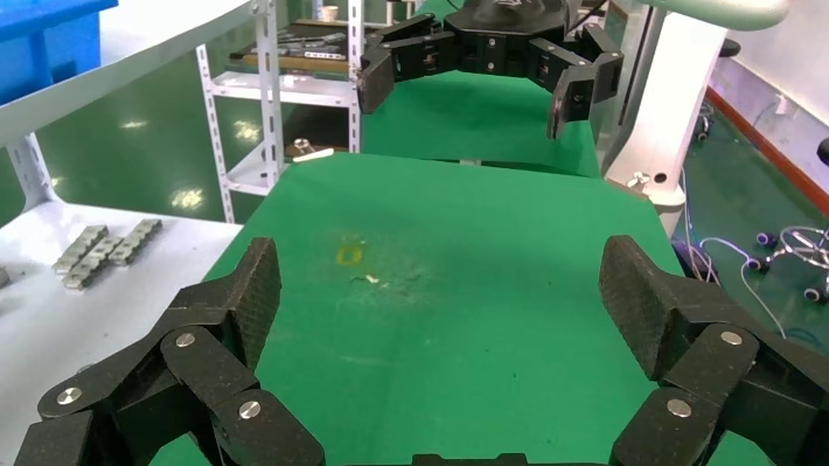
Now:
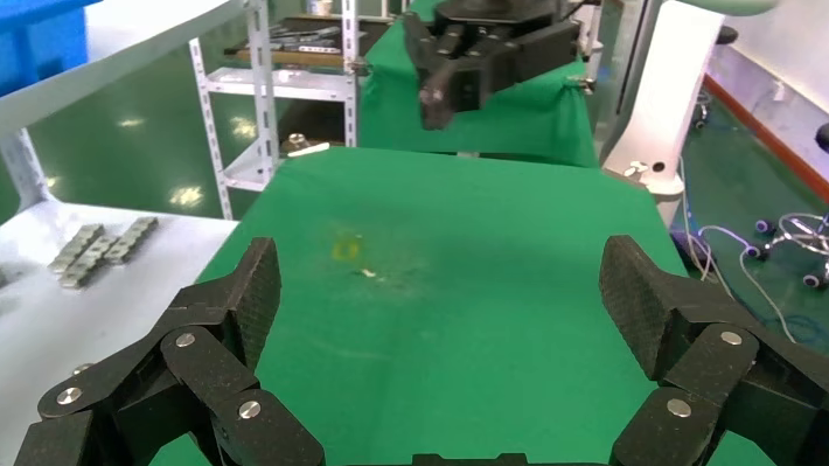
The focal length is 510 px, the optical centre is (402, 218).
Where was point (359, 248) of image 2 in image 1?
[362, 253]
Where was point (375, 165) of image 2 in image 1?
[379, 171]
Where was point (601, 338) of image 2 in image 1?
[603, 346]
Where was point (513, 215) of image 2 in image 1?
[515, 223]
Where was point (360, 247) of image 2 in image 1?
[363, 252]
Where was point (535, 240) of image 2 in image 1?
[537, 247]
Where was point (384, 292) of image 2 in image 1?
[387, 298]
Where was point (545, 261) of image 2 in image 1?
[547, 269]
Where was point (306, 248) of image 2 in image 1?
[309, 252]
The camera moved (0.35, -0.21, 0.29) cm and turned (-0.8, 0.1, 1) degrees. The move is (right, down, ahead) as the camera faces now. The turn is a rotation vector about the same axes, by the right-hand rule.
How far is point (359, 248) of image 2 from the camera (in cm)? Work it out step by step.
Same point in image 1: (362, 253)
Lens distortion: small
Corrected for the turn = (362, 253) rotated by (0.8, -0.1, -1) degrees = (362, 247)
Parallax in x = 362 - 359 = 3 px, too small to triangulate
Depth by eye ≈ 69.3 cm
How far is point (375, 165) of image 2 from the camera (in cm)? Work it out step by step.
Same point in image 1: (379, 171)
Lens distortion: small
Corrected for the turn = (379, 171) rotated by (0.8, -0.1, -1) degrees = (377, 164)
Parallax in x = 377 - 375 = 2 px, too small to triangulate
Depth by eye ≈ 87.9 cm
